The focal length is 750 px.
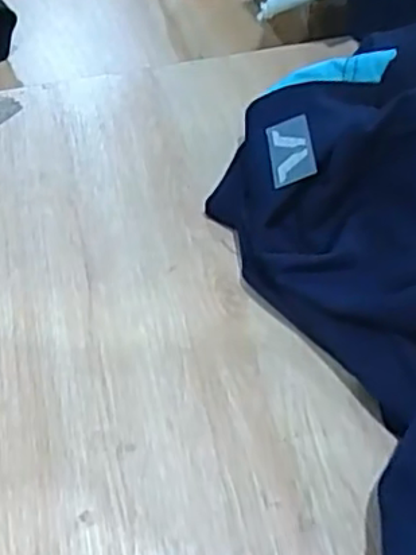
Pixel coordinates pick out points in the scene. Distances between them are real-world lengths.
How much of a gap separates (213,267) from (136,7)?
12.07 inches

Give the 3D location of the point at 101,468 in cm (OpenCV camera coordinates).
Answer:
(-5.4, 9.3, 39.4)

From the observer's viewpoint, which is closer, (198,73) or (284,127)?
(284,127)

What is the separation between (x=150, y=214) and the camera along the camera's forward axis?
47.5 centimetres

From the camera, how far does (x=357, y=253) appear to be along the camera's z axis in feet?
1.414

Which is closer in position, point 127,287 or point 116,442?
point 116,442

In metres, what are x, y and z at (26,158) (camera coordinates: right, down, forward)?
(-0.123, -0.080, 0.498)

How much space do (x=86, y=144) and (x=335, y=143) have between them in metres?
0.174

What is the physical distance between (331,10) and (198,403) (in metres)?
0.338

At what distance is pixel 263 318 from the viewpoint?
44.6cm

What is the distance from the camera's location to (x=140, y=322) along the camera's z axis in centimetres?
43.8

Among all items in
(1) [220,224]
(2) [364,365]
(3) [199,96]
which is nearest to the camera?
(2) [364,365]

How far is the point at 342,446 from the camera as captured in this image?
15.94 inches

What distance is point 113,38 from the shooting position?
62.9 centimetres

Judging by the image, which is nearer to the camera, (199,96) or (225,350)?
(225,350)

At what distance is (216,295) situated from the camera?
0.450 metres

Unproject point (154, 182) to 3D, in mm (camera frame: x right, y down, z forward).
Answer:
(-35, -62, 490)

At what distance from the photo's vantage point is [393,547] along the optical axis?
35.5 cm

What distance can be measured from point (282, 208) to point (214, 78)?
0.506 ft

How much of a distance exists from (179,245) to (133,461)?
5.13 inches

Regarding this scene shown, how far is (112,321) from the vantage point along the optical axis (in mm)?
439

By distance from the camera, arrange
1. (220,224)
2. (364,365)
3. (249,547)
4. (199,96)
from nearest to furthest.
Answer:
(249,547), (364,365), (220,224), (199,96)

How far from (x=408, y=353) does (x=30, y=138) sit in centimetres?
28.0
